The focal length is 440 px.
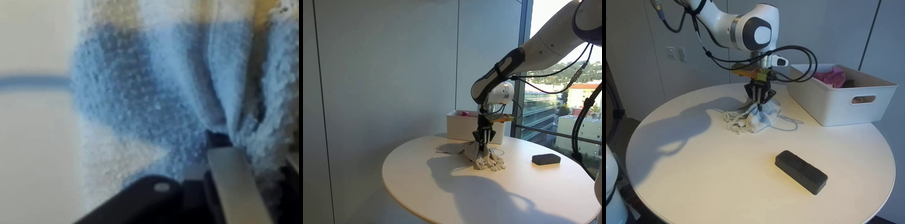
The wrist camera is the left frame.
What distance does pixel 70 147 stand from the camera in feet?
0.667

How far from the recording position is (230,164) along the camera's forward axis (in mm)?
124

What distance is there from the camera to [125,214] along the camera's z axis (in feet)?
0.344

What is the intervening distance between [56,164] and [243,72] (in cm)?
11.1

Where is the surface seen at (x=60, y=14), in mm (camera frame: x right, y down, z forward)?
(-37, -41, 182)

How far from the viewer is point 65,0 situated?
180 millimetres

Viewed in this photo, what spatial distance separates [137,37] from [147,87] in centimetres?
1.8

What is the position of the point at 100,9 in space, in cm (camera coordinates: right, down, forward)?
(-1.7, -3.6, 15.2)

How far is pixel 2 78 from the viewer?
0.631 feet

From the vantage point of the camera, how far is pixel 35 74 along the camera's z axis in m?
0.191

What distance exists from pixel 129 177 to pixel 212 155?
0.052 m

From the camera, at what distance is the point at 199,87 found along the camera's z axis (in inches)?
5.62

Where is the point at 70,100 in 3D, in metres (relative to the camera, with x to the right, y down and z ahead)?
(-0.035, -0.005, 0.195)

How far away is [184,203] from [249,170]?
20 millimetres

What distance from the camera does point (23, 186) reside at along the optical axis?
0.211 metres

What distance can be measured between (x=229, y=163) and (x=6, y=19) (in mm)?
114

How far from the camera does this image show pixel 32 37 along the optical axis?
0.610 feet
